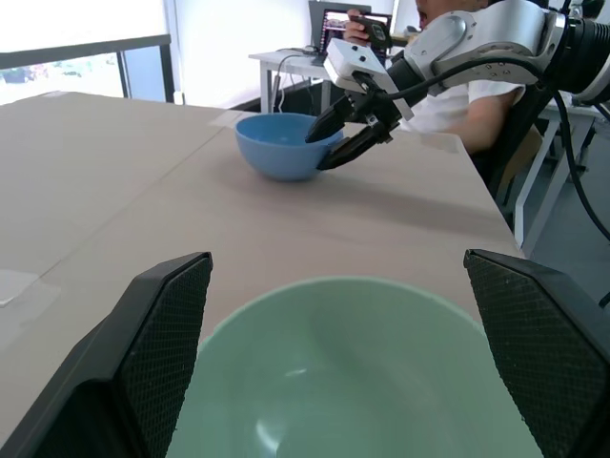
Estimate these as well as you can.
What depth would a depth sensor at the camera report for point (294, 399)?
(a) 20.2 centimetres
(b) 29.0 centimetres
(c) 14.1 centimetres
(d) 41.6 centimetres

a

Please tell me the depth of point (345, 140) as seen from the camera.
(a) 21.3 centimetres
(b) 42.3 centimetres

b

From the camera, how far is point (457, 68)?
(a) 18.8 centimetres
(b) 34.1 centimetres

b

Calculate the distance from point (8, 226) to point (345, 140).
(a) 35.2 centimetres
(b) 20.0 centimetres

a

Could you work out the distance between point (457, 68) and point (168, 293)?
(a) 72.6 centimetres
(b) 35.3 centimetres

b

